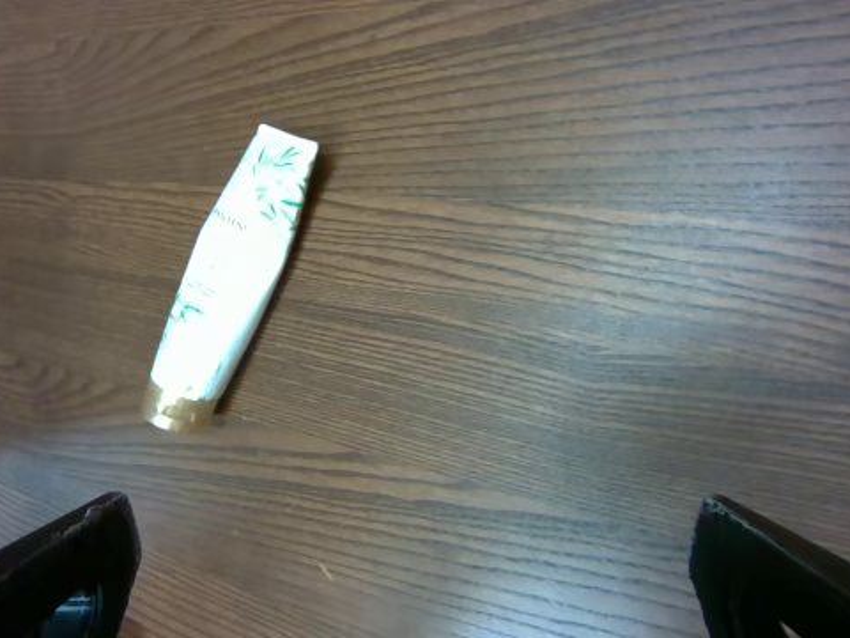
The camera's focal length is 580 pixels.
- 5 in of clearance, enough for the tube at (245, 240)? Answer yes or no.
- Yes
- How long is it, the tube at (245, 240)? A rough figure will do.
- 8 in
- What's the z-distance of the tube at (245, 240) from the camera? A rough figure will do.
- 15 in
